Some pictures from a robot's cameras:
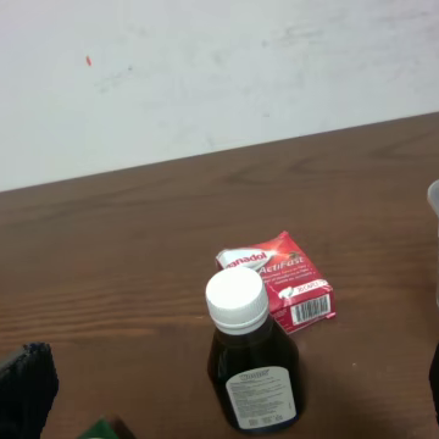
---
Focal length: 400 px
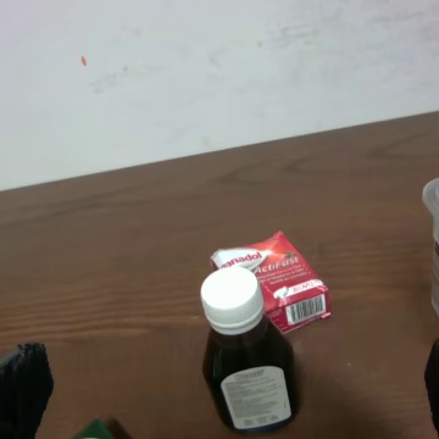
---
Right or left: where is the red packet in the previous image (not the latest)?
right
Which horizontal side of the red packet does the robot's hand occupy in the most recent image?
left
